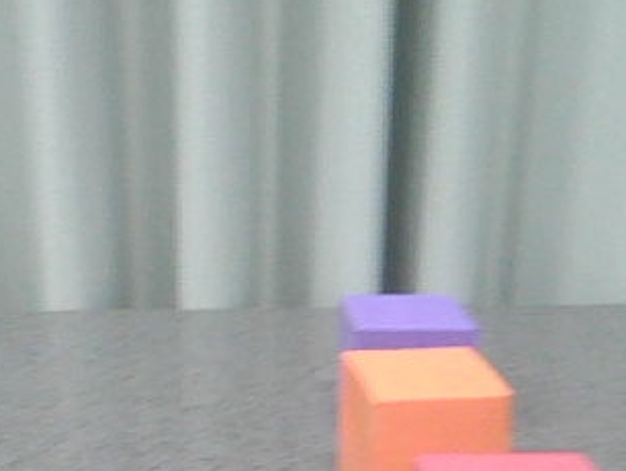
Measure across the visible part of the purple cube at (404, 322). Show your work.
Actual span ≈ 6.6 cm
Opposite edges: (342, 322), (475, 322)
Span in the image = 475 - 342 = 133 px
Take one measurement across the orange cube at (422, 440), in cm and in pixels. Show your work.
Actual span ≈ 7.8 cm
Opposite edges: (338, 440), (510, 440)
Span in the image = 510 - 338 = 172 px
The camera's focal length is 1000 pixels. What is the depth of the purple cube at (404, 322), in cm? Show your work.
Distance = focal length * actual span / span in the image = 1000 * 6.6 / 133 = 49.6 cm
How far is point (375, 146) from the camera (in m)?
0.692
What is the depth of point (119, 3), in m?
0.664
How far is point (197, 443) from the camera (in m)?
0.503
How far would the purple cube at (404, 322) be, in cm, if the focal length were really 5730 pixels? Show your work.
Distance = focal length * actual span / span in the image = 5730 * 6.6 / 133 = 284.3 cm
